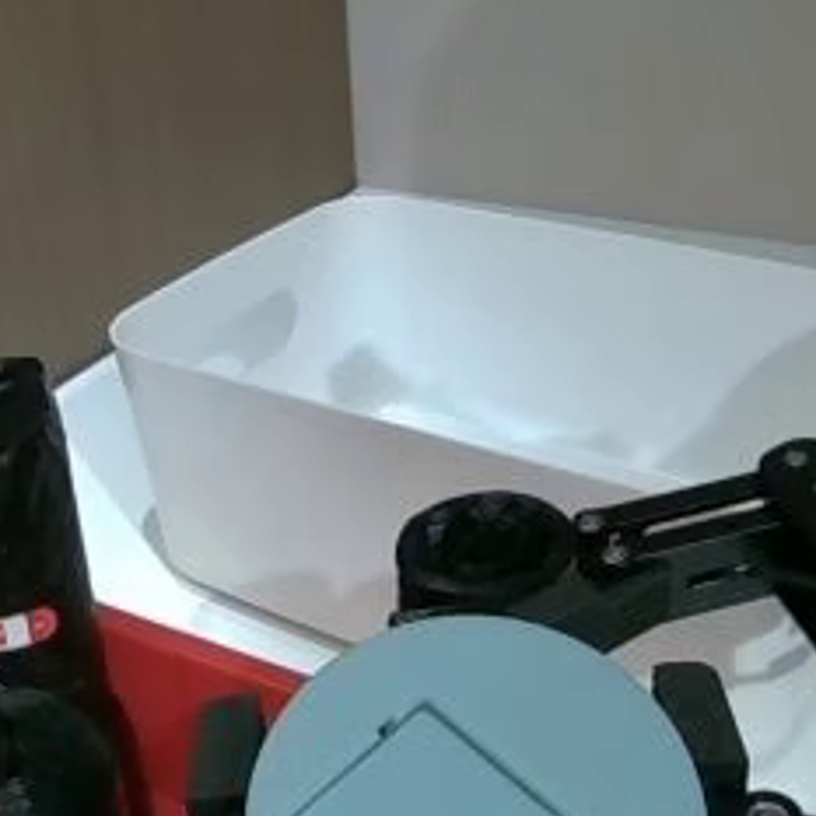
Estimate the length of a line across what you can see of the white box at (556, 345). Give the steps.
True span: about 29.2 cm
Edges: (156, 486), (790, 264)
Span in pixels = sqrt((790 - 156)^2 + (486 - 264)^2) = 672 px
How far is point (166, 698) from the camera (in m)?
0.45
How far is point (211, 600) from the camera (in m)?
0.58
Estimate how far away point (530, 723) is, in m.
0.16
